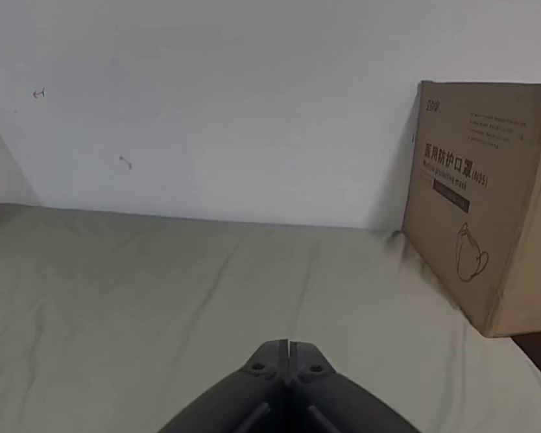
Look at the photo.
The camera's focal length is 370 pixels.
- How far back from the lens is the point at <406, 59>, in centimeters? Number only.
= 102.3
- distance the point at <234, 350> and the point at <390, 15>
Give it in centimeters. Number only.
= 101.4
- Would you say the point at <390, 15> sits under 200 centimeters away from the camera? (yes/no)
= Yes
